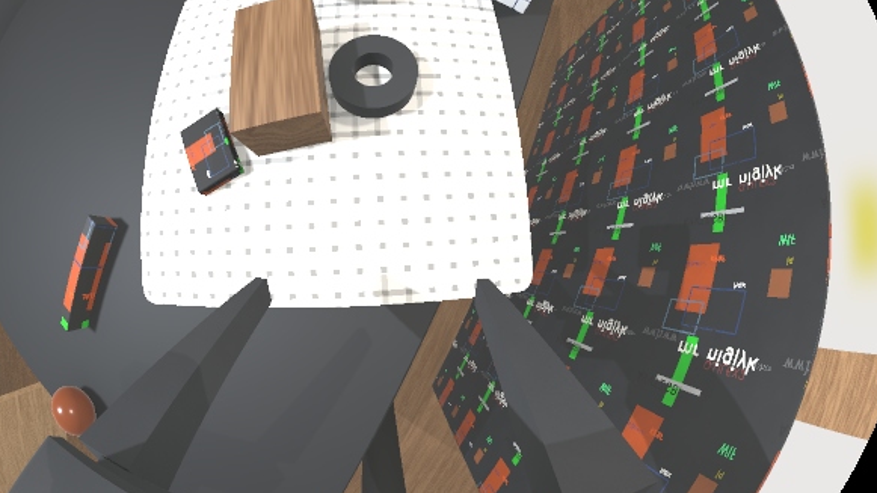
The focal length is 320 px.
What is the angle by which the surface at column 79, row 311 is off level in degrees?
about 89 deg

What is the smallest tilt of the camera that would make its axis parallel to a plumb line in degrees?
about 11 deg

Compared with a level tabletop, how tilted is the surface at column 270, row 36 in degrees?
about 0 deg

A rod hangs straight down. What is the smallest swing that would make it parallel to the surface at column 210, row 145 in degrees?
about 90 deg

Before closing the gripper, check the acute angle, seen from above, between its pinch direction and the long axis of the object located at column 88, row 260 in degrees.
about 60 deg

